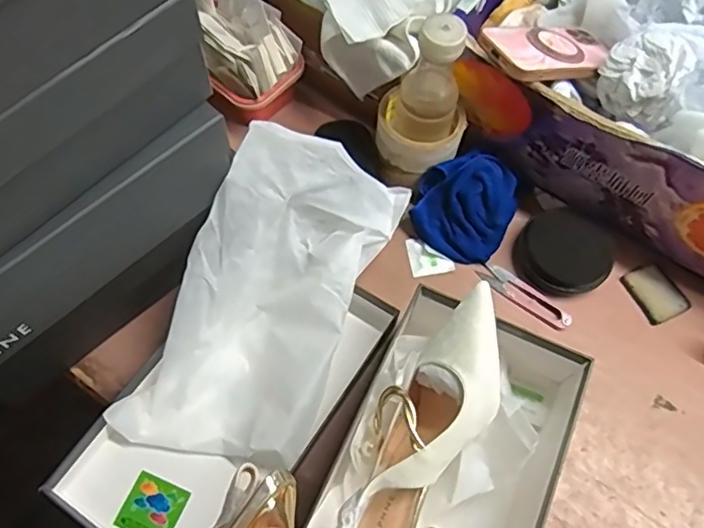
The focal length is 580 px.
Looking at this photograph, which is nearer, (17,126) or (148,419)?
(17,126)

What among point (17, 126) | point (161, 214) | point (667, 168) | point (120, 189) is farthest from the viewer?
point (667, 168)

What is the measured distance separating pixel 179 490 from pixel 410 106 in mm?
416

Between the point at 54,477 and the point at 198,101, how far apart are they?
0.326m

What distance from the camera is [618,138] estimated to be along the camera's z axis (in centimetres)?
52.7

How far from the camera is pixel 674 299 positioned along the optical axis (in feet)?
1.965

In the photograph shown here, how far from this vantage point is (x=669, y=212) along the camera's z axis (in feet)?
1.839

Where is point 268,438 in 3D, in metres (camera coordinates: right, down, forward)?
(-0.071, 0.148, 0.486)

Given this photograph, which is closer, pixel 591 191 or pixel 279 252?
pixel 279 252

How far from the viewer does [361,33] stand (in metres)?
0.576

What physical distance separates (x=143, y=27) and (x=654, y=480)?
0.551 metres

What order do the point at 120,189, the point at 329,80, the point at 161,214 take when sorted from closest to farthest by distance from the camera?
the point at 120,189 → the point at 161,214 → the point at 329,80

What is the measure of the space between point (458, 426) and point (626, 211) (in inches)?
12.34

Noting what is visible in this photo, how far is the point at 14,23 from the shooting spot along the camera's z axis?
29.2 cm

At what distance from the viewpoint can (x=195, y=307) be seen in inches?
20.10

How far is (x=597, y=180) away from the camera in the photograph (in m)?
0.587

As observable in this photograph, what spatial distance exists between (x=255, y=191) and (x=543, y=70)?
0.281m

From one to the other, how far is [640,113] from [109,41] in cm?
45.6

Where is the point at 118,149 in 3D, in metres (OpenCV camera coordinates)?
(-0.166, -0.081, 0.411)

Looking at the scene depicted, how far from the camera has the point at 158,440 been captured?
50.6 cm

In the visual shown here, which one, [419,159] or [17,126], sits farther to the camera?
[419,159]

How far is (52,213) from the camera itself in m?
0.399

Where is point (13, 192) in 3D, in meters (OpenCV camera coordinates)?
(-0.211, -0.045, 0.359)
